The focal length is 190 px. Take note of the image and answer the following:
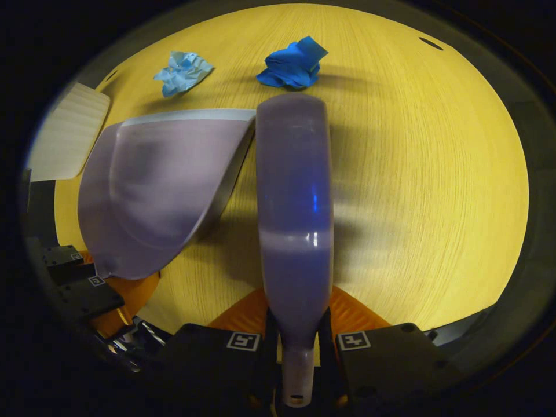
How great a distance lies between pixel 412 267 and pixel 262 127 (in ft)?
0.514

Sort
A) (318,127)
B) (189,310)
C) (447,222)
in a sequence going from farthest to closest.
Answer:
(189,310)
(447,222)
(318,127)

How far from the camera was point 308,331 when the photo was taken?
3.35 inches

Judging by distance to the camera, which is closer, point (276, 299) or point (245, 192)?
point (276, 299)

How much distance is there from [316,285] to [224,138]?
0.136 meters

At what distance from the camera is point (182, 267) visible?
6.12 inches

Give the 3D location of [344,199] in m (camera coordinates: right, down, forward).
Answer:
(0.046, -0.008, 0.128)

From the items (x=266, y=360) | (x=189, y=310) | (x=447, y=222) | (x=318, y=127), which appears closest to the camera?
(x=266, y=360)

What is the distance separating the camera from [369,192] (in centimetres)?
12.4

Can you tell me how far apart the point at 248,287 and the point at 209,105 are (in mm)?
185

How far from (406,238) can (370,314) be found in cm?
7.4

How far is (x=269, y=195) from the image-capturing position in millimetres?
84

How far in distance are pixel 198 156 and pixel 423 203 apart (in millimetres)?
185

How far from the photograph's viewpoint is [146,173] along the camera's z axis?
0.156 m

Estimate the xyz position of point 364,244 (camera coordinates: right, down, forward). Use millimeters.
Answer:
(63, 28, 127)

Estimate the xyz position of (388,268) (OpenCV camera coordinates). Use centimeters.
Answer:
(8.6, 5.1, 12.4)

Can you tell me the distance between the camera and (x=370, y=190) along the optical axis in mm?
124

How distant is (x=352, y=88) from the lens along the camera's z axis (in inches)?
4.75

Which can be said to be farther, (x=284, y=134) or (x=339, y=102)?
(x=339, y=102)

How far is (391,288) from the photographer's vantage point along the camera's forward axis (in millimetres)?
124

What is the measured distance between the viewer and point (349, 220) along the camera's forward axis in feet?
0.419

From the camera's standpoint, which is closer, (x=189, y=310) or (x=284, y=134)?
(x=284, y=134)

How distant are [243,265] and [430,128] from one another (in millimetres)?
208
